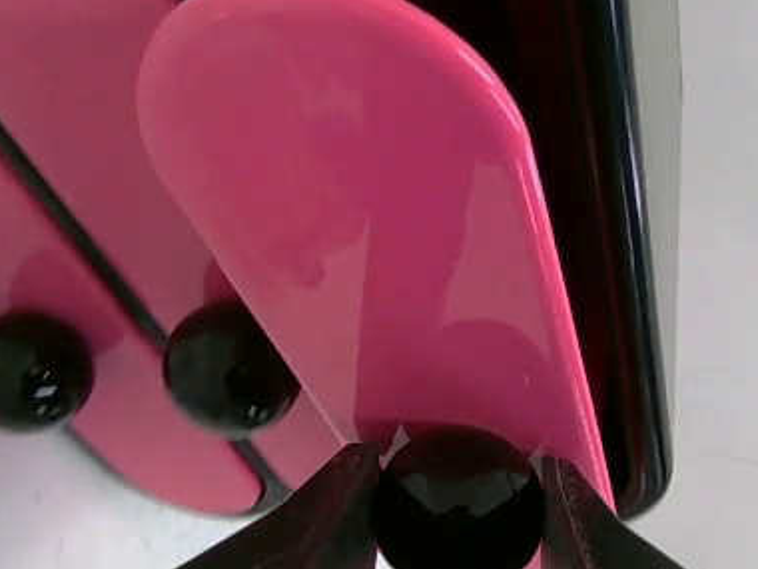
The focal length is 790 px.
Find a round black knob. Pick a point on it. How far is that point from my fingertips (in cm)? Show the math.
Where the fingertips would meet: pixel (458, 472), depth ≈ 14.9 cm
Round black knob: pixel (22, 366), depth ≈ 18.4 cm
Forward = object depth - fingertip depth = 18.4 - 14.9 = 3.5 cm
Right of the fingertips ≈ -10.5 cm
Down from the fingertips ≈ -2.1 cm
Straight-line distance = √(forward² + right² + down²) = √(3.5² + (-10.5)² + (-2.1)²) = 11.3 cm
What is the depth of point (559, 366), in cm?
12.6
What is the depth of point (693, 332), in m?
0.570
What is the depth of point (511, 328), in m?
0.120
